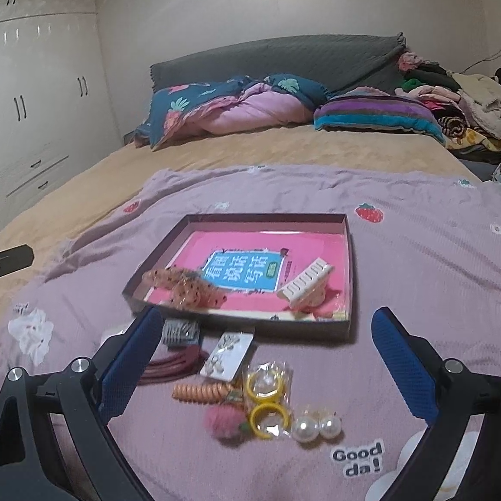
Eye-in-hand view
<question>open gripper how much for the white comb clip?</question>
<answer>Around 5 cm.</answer>
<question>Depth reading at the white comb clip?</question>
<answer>Around 31 cm.</answer>
